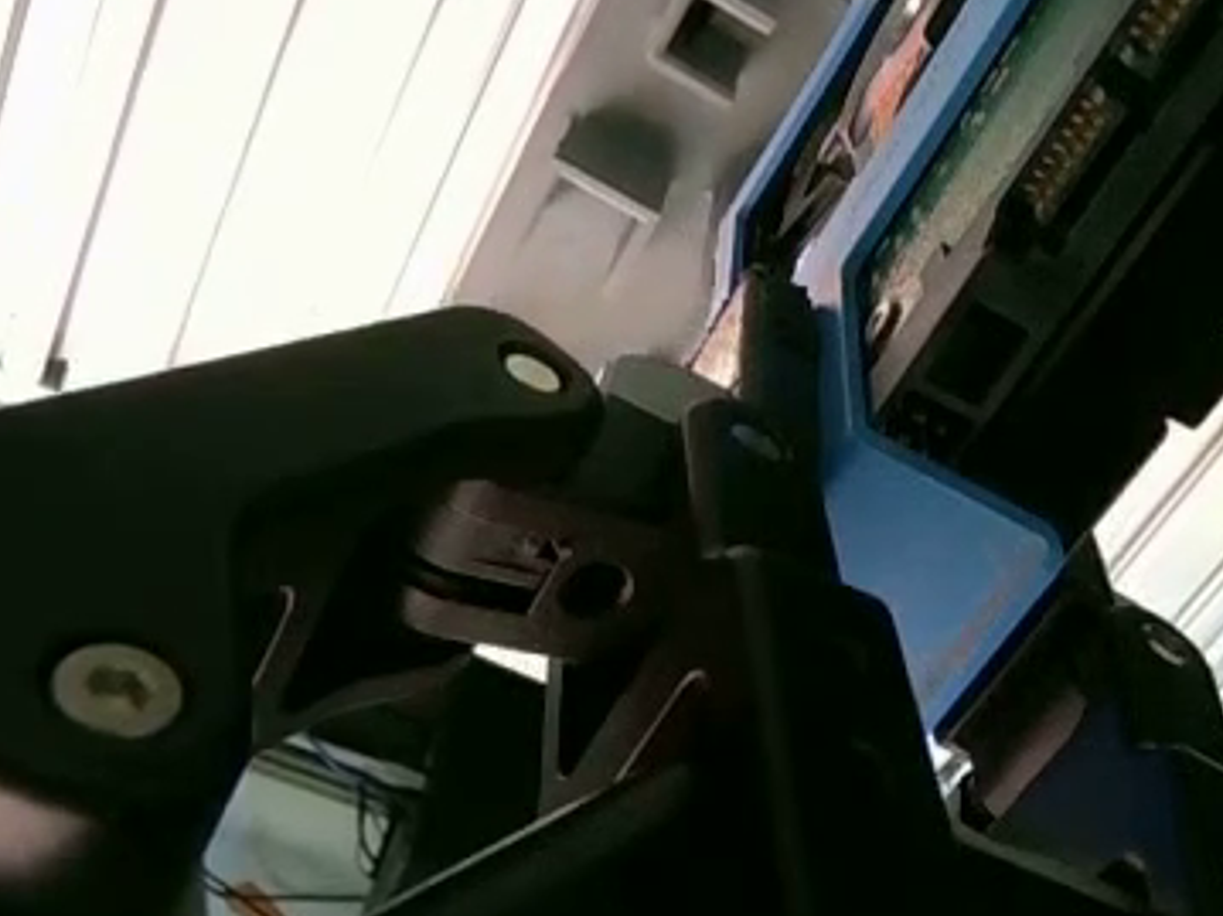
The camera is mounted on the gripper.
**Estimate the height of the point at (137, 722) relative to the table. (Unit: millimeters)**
around 403 millimetres

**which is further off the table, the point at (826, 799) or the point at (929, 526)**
the point at (826, 799)

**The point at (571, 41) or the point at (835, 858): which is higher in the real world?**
the point at (835, 858)

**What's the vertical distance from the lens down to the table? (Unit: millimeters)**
around 455 millimetres

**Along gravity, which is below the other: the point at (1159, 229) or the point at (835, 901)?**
the point at (1159, 229)

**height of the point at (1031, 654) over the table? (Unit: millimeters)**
around 347 millimetres

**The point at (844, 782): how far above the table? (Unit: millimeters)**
around 394 millimetres

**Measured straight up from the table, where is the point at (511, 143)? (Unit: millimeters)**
around 0 millimetres

